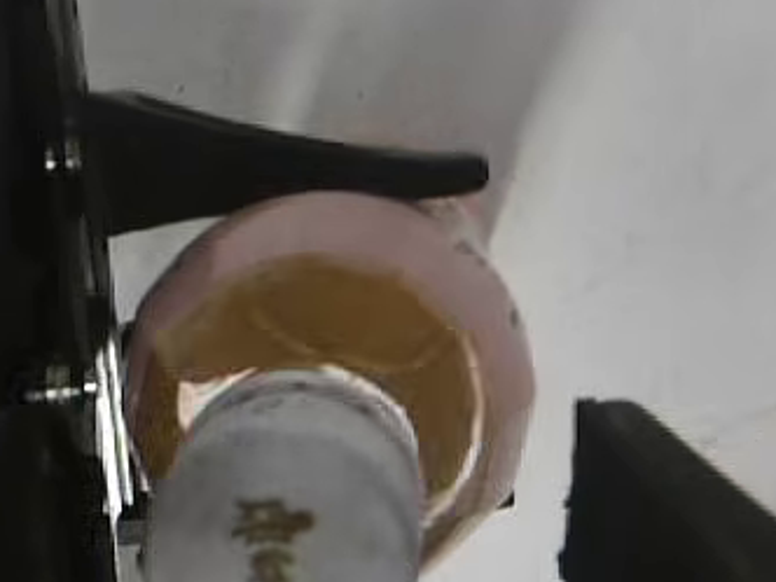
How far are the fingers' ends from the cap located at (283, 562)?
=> My estimate: 0.009 metres.
